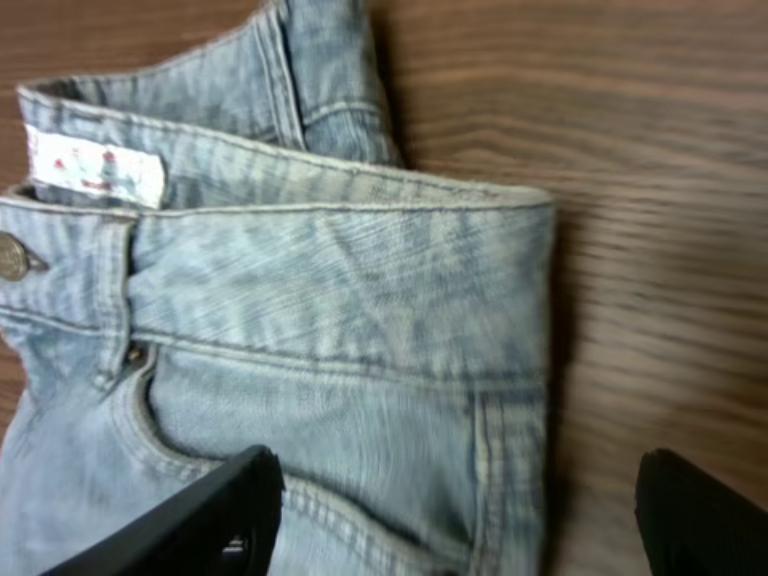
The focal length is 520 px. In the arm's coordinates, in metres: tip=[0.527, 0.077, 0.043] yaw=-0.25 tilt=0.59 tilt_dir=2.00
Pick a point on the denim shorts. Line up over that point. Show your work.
Denim shorts: at (255, 288)
Spot straight below the gripper: (517, 427)
Offset right in the picture ≈ -0.073 m
Offset up in the picture ≈ 0.035 m
Picture right, in the arm's axes = (cos(yaw), sin(yaw)) = (cos(-0.25), sin(-0.25)) = (0.969, -0.247)
Picture up, in the arm's axes = (-sin(yaw), cos(yaw)) = (0.247, 0.969)
Move = offset right × picture right + offset up × picture up = -0.073 × (0.969, -0.247) + 0.035 × (0.247, 0.969) = (-0.062, 0.052) m
Goal = tip + move = (0.527, 0.077) + (-0.062, 0.052) = (0.465, 0.129) m
Length of the move = √((-0.062)² + 0.052²) = 0.081 m
Already lined up (within 0.02 m)? 0.081 ≥ 0.02, so no
